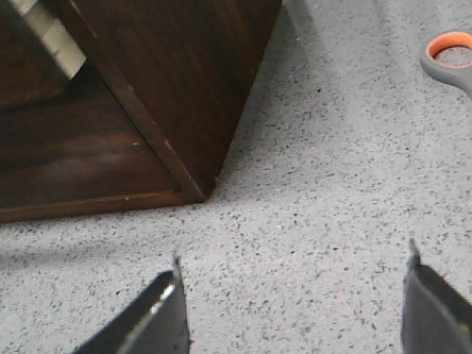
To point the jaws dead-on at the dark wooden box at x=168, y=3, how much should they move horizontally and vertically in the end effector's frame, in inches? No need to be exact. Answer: 3 inches to the left / 2 inches up
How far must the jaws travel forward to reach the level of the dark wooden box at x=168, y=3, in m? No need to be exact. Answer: about 0.22 metres
